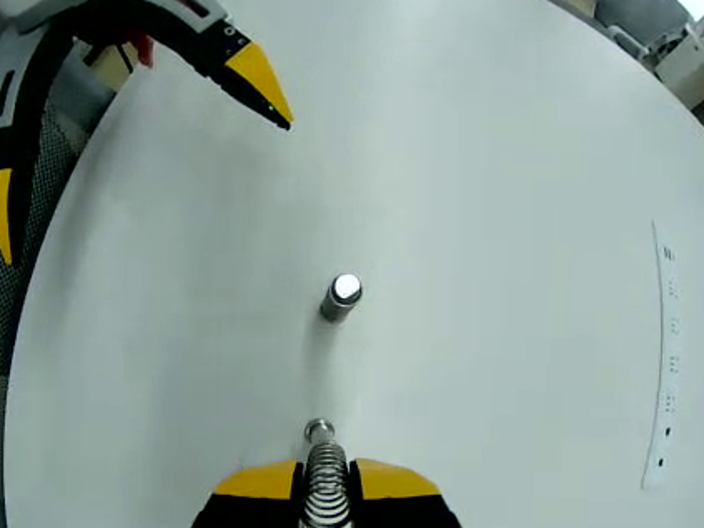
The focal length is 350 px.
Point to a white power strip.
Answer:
(666, 360)

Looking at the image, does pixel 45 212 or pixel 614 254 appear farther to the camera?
pixel 614 254

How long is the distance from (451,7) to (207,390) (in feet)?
1.60

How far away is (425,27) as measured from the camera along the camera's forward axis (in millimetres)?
319

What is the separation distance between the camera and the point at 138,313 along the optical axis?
193mm

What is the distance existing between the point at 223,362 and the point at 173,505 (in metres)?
0.10

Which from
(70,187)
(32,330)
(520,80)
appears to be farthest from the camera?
(520,80)

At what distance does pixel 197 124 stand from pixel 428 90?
0.20 metres

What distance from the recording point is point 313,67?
0.27 meters

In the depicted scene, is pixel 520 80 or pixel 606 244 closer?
pixel 606 244

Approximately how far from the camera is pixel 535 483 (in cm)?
19.6

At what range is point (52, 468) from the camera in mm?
146

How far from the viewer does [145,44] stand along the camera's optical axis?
168mm

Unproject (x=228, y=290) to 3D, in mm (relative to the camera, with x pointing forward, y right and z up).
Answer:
(207, -76, -16)

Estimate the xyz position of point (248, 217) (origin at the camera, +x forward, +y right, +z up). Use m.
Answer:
(0.223, -0.067, 0.031)

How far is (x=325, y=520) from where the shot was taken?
81 mm

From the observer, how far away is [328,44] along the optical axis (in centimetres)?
28.6

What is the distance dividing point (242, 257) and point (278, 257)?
23 mm
